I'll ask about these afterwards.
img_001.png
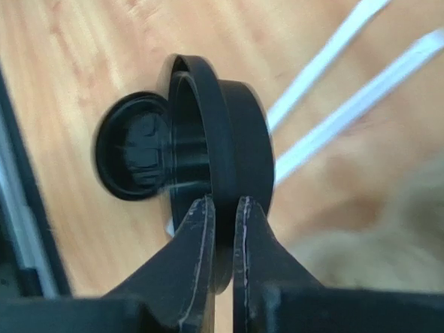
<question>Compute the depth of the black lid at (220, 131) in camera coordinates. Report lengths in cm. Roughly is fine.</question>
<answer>From where the picture was taken, the black lid at (220, 131) is about 15 cm away.</answer>
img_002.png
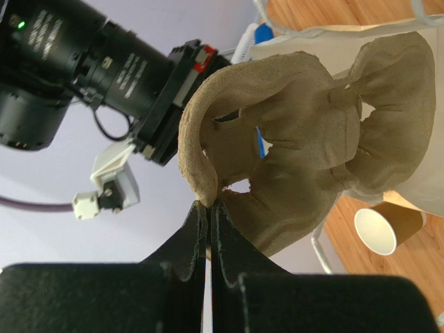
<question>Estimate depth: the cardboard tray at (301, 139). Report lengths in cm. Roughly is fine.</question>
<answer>The z-distance from the camera to the cardboard tray at (301, 139) is 16 cm.</answer>
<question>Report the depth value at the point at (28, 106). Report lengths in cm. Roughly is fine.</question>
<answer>The distance from the camera to the point at (28, 106) is 21 cm.</answer>
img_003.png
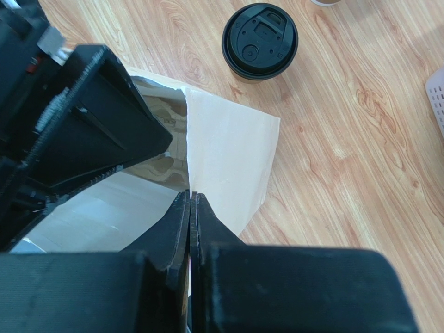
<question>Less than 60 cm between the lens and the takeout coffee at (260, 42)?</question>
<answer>Yes.</answer>
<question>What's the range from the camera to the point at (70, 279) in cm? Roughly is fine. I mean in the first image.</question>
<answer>The z-distance from the camera to the point at (70, 279) is 43 cm.</answer>
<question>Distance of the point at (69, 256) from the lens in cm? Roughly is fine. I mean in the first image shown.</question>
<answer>The z-distance from the camera to the point at (69, 256) is 44 cm.</answer>
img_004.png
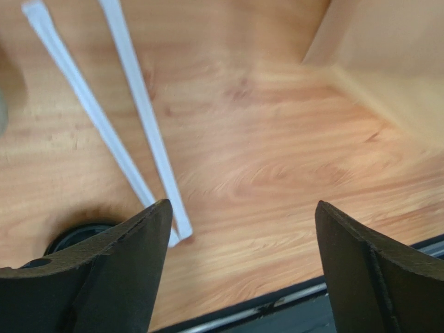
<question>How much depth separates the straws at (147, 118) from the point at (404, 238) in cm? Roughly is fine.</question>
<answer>Subtracting the depth of the straws at (147, 118) from that of the point at (404, 238) gives 20 cm.</answer>
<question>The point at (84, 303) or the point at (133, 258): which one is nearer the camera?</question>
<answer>Comparing the point at (84, 303) and the point at (133, 258), the smaller distance from the camera belongs to the point at (84, 303).</answer>
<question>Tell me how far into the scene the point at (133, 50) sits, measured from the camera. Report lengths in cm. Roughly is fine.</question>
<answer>The point at (133, 50) sits 25 cm from the camera.</answer>
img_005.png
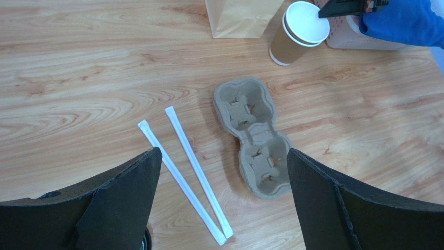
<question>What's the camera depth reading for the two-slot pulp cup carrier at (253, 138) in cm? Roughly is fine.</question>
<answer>The depth at the two-slot pulp cup carrier at (253, 138) is 38 cm.</answer>
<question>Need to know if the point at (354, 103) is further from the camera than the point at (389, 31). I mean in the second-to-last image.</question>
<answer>Yes.</answer>
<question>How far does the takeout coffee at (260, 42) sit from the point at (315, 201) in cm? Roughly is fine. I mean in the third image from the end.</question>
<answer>Straight-line distance, the point at (315, 201) to the takeout coffee at (260, 42): 24 cm.</answer>
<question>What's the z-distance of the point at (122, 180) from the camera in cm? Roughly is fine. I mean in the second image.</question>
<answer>The point at (122, 180) lies at roughly 25 cm from the camera.</answer>
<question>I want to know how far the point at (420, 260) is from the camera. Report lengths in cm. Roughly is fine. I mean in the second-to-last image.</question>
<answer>The estimated depth of the point at (420, 260) from the camera is 7 cm.</answer>
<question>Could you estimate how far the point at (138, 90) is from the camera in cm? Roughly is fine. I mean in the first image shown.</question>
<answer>Seen from the camera, the point at (138, 90) lies at a depth of 42 cm.</answer>
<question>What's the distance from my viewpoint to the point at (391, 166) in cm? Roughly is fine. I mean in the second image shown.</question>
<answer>The point at (391, 166) appears at a camera distance of 17 cm.</answer>
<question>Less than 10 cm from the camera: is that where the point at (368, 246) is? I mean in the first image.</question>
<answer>No.</answer>
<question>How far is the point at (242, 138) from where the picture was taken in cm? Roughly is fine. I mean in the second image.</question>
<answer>The point at (242, 138) sits 16 cm from the camera.</answer>
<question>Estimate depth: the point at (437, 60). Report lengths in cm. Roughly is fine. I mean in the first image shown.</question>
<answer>The distance from the camera to the point at (437, 60) is 32 cm.</answer>
